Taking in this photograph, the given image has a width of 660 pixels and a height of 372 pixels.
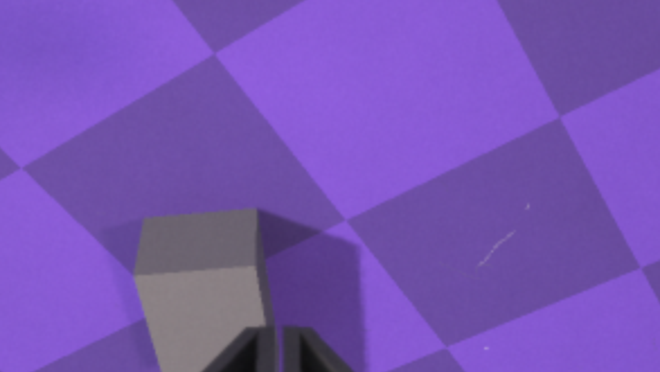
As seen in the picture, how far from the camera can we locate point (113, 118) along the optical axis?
0.19 meters

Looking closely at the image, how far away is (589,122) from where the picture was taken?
20.1 centimetres

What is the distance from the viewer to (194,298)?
0.659ft

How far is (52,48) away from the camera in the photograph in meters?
0.18

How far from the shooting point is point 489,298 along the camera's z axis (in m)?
0.23
